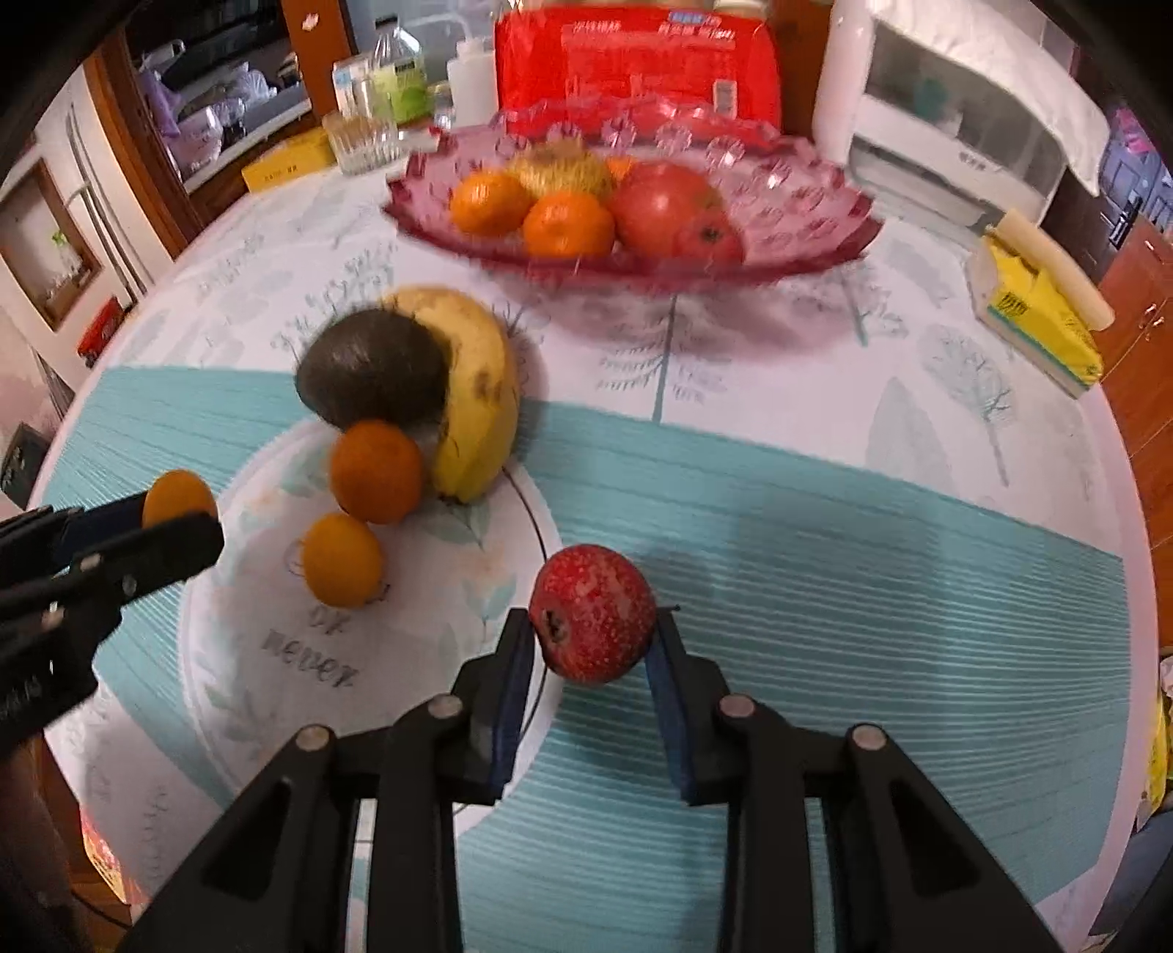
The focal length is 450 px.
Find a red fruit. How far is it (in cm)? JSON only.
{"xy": [592, 607], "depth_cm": 9.9}
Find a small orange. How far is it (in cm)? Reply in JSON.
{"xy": [564, 223], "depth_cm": 18.4}
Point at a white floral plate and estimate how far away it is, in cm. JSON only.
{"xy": [270, 663], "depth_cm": 14.7}
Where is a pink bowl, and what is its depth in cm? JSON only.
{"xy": [792, 203], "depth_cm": 21.8}
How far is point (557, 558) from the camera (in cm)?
11.2
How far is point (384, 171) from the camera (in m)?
0.347
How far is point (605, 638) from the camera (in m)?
0.098
